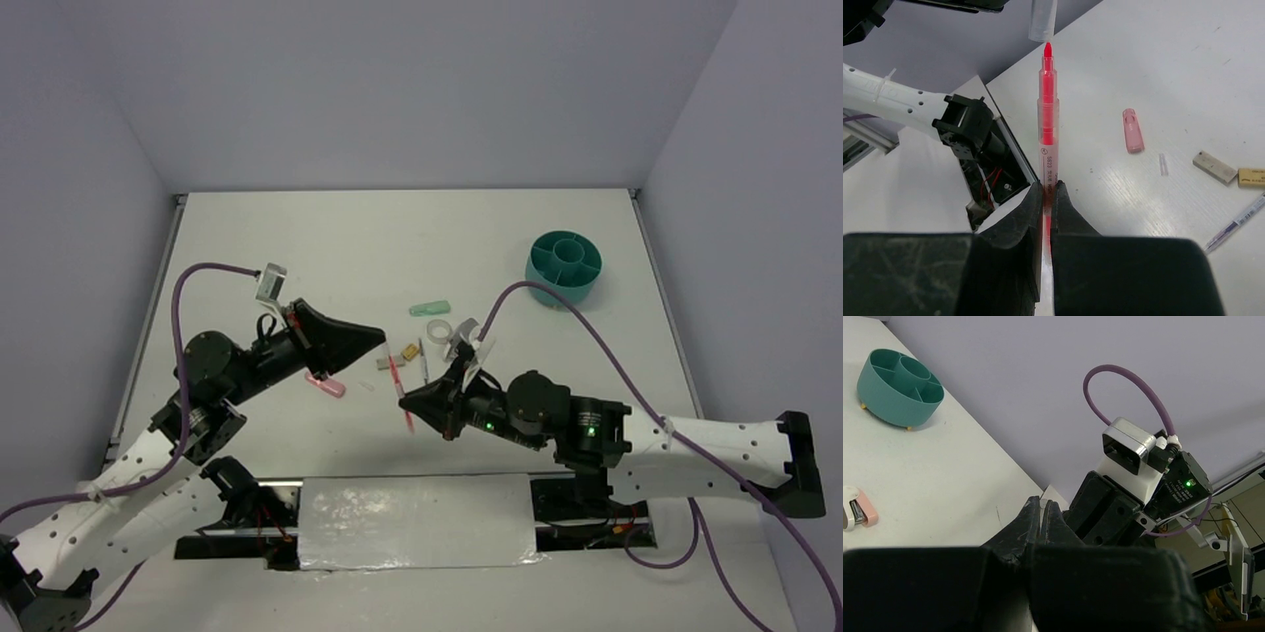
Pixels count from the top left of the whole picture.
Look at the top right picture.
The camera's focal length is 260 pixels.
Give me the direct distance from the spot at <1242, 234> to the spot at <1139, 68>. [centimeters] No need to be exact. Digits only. 33
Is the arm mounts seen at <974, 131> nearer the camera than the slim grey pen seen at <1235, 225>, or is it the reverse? slim grey pen
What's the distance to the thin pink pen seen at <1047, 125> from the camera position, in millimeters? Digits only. 120
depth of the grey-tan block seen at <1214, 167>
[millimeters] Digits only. 348
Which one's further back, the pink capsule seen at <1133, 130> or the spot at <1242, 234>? pink capsule seen at <1133, 130>
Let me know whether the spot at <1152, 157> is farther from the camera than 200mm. Yes.
